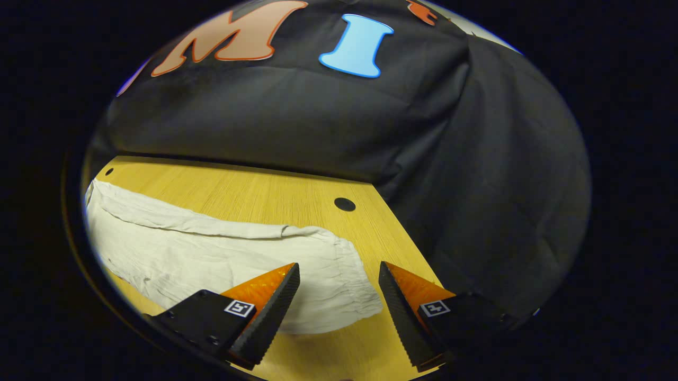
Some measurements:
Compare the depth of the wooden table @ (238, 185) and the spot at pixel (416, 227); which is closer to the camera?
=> the wooden table @ (238, 185)
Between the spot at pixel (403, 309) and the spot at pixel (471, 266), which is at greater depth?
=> the spot at pixel (471, 266)
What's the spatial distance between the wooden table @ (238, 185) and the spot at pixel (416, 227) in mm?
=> 607 mm
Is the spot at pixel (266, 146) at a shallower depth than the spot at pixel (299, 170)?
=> yes
